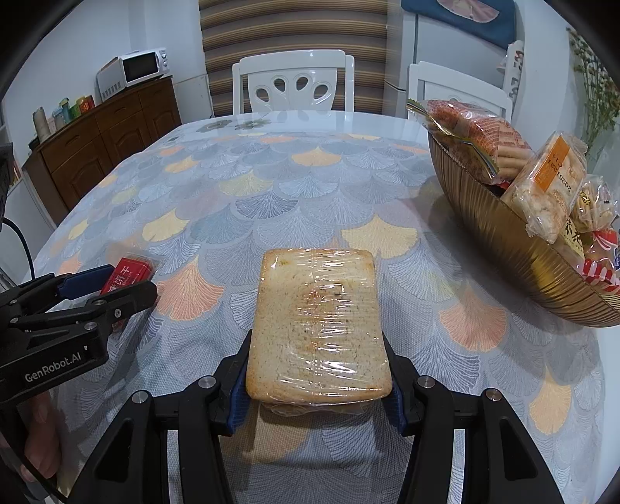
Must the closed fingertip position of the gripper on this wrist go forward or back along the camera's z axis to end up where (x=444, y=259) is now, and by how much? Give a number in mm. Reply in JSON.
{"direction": "forward", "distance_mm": 25}

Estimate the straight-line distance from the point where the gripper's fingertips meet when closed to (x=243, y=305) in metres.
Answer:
0.046

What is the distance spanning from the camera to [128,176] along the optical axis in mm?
288

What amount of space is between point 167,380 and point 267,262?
0.089m

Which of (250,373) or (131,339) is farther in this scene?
(131,339)

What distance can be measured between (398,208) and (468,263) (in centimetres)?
7.6

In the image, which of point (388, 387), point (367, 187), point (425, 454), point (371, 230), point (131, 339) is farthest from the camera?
point (367, 187)

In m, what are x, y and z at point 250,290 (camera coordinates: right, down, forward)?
(-0.038, 0.010, 0.146)

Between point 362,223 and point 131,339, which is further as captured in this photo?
point 362,223

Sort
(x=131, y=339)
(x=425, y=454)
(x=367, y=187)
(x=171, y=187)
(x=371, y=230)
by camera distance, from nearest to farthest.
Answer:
(x=425, y=454)
(x=131, y=339)
(x=371, y=230)
(x=367, y=187)
(x=171, y=187)

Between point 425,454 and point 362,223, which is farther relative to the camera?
point 362,223

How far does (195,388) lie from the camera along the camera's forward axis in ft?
0.229

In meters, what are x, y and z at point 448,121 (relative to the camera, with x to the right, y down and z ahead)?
(0.095, -0.106, 0.120)

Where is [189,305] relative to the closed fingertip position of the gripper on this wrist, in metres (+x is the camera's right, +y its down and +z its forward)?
(-0.080, -0.017, 0.010)

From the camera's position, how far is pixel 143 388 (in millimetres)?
103

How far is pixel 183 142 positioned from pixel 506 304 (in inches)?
20.78

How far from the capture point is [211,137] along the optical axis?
356 mm

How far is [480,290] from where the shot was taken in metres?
0.137

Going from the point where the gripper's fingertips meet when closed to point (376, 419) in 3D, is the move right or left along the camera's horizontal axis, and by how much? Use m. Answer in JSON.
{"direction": "right", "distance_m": 0.030}

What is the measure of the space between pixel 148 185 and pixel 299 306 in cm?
29.5

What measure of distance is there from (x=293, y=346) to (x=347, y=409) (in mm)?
36

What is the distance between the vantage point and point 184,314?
0.135 metres

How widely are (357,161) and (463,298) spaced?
7.56 inches

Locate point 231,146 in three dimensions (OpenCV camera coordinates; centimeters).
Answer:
(-11.6, -18.6, 29.8)

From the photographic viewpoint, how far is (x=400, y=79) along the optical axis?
2.340ft

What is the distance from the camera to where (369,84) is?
1189mm

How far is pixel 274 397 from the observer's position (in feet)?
0.250
